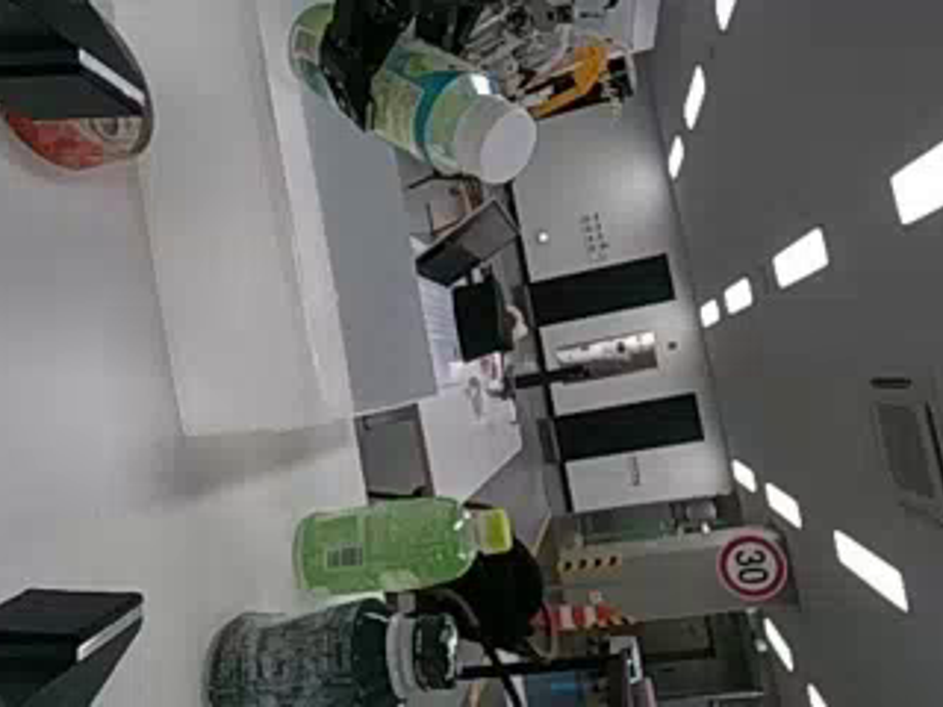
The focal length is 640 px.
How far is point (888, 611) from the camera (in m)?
4.534
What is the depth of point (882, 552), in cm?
445.3
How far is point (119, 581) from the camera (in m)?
0.303
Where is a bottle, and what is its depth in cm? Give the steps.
Location: (399, 546)
Opposite edges: (295, 559), (511, 532)
Apparent size = sqrt((511 - 295)^2 + (559 - 532)^2) = 218 px
Real size: about 15.8 cm
Depth = focal length * real size / apparent size = 640 * 15.8 / 218 = 46.4 cm
